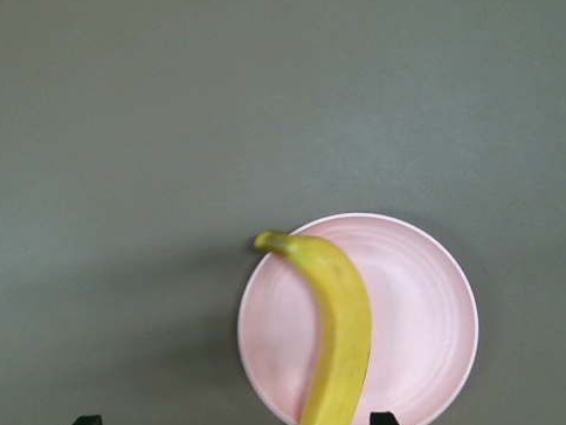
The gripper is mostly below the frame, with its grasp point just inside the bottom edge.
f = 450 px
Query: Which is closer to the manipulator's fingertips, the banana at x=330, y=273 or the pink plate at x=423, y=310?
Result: the banana
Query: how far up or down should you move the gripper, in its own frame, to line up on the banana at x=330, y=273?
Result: up 1.0 inches
